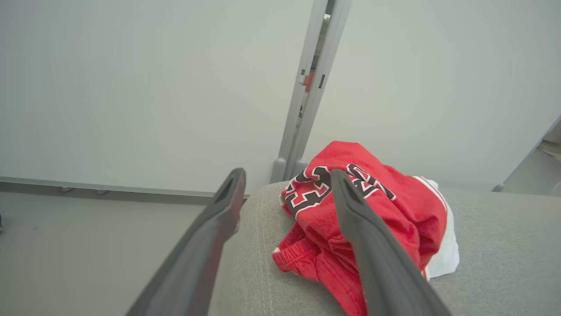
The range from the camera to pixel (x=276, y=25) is 49 cm.
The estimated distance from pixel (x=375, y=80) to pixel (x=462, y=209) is 39 cm.
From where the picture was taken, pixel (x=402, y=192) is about 23 cm away.
